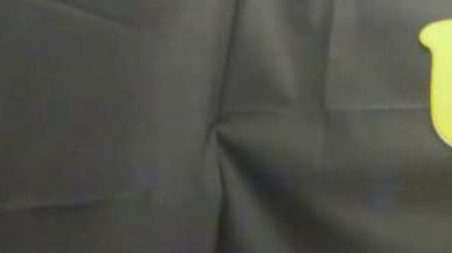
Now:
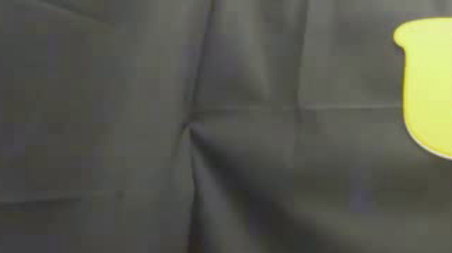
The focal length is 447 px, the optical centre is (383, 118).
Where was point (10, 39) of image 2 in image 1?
[35, 44]
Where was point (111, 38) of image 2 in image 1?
[137, 41]
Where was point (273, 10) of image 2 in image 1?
[298, 12]
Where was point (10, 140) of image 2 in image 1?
[37, 144]
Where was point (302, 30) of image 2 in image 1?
[328, 31]
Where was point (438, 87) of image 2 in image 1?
out of view
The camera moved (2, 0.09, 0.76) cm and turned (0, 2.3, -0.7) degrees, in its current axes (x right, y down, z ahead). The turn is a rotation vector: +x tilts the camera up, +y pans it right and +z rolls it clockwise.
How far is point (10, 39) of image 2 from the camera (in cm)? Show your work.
In image 1: (35, 44)
Lens distortion: too large to triangulate
Depth by eye ≈ 57.5 cm
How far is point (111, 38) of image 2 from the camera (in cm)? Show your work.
In image 1: (137, 41)
Lens distortion: too large to triangulate
Depth by eye ≈ 80.4 cm
